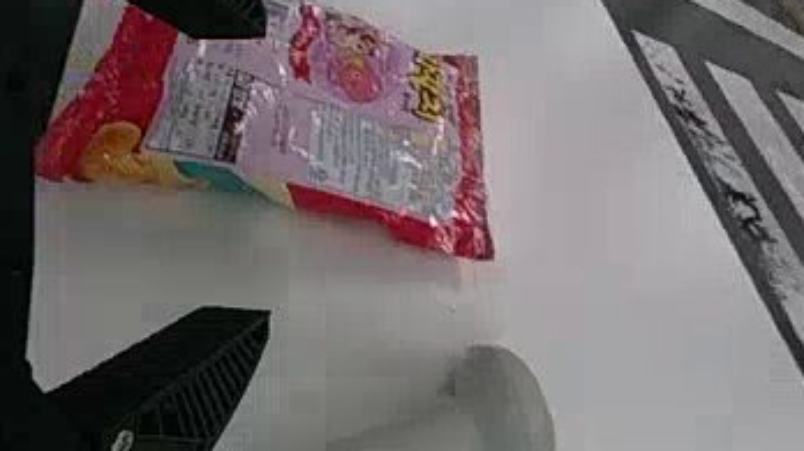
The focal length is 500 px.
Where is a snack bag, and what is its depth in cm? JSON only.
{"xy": [317, 116], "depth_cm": 28.4}
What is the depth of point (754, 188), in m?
2.580
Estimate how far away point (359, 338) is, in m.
0.274
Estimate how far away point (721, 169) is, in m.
2.488
